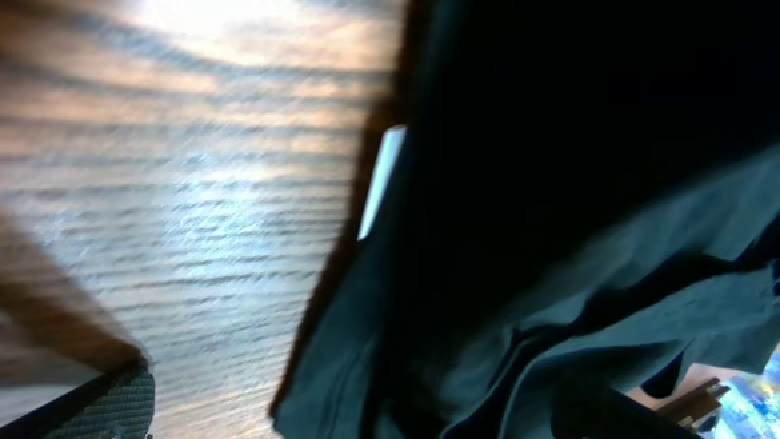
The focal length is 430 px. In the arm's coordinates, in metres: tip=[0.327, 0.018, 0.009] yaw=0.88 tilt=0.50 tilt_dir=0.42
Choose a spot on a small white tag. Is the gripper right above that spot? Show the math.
Small white tag: pixel (394, 138)
Spot straight below the gripper: (314, 316)
Error right in the picture ≈ 0.019 m
Error up in the picture ≈ 0.046 m
Picture right, in the arm's axes = (cos(yaw), sin(yaw)) = (cos(0.88), sin(0.88)) = (0.637, 0.771)
Picture up, in the arm's axes = (-sin(yaw), cos(yaw)) = (-0.771, 0.637)
Move = error right × picture right + error up × picture up = 0.019 × (0.637, 0.771) + 0.046 × (-0.771, 0.637) = (-0.023, 0.044) m
Goal = tip + move = (0.327, 0.018) + (-0.023, 0.044) = (0.304, 0.062) m
Length of the move = √((-0.023)² + 0.044²) = 0.050 m
Lined up (within 0.02 m)? 0.050 ≥ 0.02, so no
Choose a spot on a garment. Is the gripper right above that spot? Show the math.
Garment: pixel (630, 286)
Spot straight below the gripper: (314, 316)
Error right in the picture ≈ 0.105 m
Error up in the picture ≈ -0.017 m (as if seen from straight overhead; perspective puts the point's pixel above the landing spot)
Picture right, in the arm's axes = (cos(yaw), sin(yaw)) = (cos(0.88), sin(0.88)) = (0.637, 0.771)
Picture up, in the arm's axes = (-sin(yaw), cos(yaw)) = (-0.771, 0.637)
Move = error right × picture right + error up × picture up = 0.105 × (0.637, 0.771) + (-0.017) × (-0.771, 0.637) = (0.080, 0.070) m
Goal = tip + move = (0.327, 0.018) + (0.080, 0.070) = (0.407, 0.088) m
Length of the move = √(0.080² + 0.070²) = 0.106 m
Lined up (within 0.02 m)? 0.106 ≥ 0.02, so no
